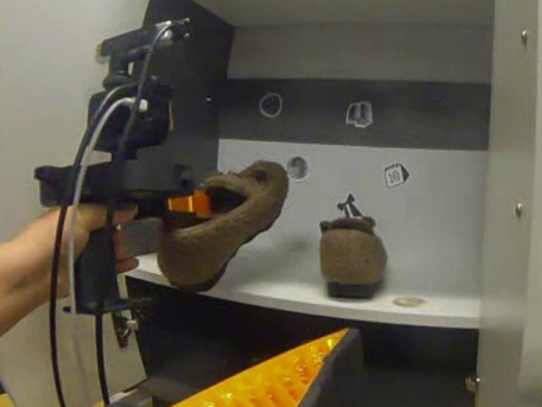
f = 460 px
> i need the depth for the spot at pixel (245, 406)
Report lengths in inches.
4.5 in
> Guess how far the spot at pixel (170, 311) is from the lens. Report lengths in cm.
67.9 cm
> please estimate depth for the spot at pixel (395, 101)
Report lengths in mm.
681 mm
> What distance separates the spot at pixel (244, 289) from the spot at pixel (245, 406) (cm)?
43.9 cm
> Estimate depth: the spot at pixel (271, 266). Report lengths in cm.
66.4 cm
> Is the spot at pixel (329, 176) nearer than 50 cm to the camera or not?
no
